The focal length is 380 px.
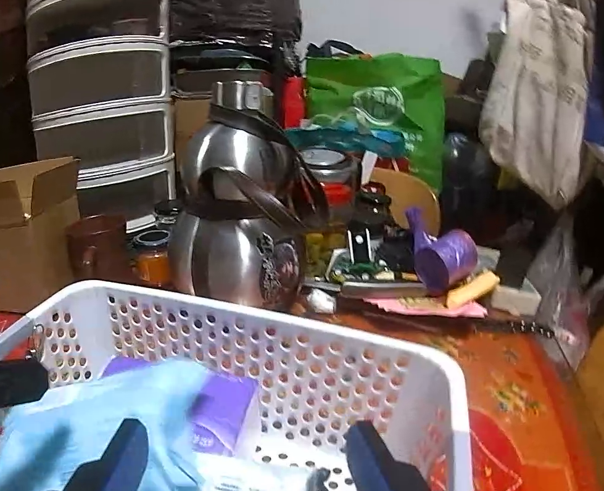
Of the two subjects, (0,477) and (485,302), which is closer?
(0,477)

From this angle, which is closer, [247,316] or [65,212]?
[247,316]

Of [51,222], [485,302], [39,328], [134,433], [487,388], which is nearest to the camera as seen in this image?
[134,433]

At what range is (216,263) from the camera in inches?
14.71

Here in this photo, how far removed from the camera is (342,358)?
0.245 m

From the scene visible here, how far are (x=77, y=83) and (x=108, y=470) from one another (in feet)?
1.806

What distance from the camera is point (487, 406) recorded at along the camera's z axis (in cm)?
34.8

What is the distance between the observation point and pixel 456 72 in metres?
1.163

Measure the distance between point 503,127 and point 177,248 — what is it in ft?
2.050

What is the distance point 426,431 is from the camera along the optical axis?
0.682ft

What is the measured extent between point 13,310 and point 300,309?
1.363 feet

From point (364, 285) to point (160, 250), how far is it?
0.278 m

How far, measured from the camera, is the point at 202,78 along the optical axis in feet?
2.784

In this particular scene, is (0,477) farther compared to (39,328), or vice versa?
(39,328)

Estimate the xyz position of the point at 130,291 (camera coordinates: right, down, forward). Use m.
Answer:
(-0.134, 0.033, 0.275)

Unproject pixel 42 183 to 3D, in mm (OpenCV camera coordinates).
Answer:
(-308, -93, 382)

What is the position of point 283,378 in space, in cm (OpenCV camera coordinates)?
(-1.3, 9.8, 26.7)

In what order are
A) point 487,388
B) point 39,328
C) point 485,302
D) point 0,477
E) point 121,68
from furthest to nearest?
point 485,302, point 121,68, point 487,388, point 39,328, point 0,477

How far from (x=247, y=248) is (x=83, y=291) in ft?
0.539

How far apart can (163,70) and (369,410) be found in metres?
0.562

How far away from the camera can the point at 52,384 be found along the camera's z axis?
9.51 inches

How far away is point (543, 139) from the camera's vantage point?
0.580 metres

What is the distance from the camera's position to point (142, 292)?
273 millimetres
